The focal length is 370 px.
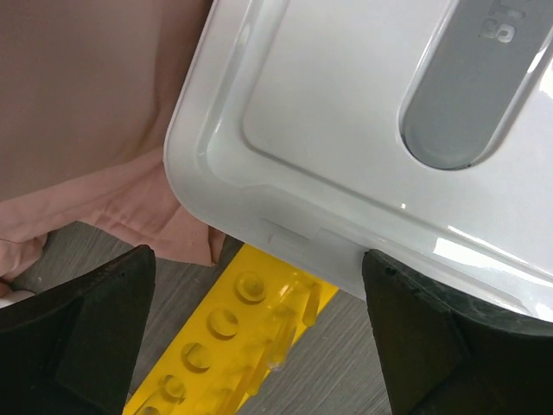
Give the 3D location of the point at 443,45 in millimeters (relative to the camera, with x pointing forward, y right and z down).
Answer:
(136, 60, -58)

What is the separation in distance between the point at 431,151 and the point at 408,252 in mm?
39

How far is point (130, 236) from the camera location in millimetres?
331

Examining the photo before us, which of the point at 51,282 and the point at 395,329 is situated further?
the point at 51,282

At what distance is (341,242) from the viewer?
15.3 cm

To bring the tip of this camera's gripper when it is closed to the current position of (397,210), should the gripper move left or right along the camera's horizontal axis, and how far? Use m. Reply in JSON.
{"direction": "right", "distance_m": 0.054}

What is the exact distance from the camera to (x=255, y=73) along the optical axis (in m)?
0.153

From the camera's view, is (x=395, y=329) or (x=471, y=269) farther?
(x=471, y=269)

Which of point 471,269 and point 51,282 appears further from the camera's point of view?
point 51,282

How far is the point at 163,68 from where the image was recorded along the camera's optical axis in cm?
15.0

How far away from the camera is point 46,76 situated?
9.7 cm

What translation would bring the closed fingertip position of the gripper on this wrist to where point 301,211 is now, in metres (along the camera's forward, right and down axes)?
(0.006, 0.017, -0.017)

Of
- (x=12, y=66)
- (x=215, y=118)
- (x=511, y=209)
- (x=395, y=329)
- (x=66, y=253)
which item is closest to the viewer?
(x=12, y=66)

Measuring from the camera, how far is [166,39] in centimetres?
14.1

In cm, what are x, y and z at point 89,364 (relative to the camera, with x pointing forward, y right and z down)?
(9.2, -4.7, 4.0)

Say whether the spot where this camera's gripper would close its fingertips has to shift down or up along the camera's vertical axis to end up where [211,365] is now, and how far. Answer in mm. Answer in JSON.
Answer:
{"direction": "down", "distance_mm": 85}

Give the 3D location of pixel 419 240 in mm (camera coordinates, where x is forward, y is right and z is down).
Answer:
(145, 55, 13)

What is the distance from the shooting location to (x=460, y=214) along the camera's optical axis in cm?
14.0

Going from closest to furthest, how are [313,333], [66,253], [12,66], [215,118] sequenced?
[12,66], [215,118], [313,333], [66,253]

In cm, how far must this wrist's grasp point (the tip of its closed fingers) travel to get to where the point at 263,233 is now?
1.9

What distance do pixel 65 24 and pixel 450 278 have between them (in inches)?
5.89

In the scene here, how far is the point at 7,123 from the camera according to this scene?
0.318ft

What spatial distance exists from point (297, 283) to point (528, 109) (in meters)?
0.148

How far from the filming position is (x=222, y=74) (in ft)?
0.538

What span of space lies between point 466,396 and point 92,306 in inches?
3.47

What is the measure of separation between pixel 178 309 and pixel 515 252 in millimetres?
283

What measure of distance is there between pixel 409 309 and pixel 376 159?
0.061 metres
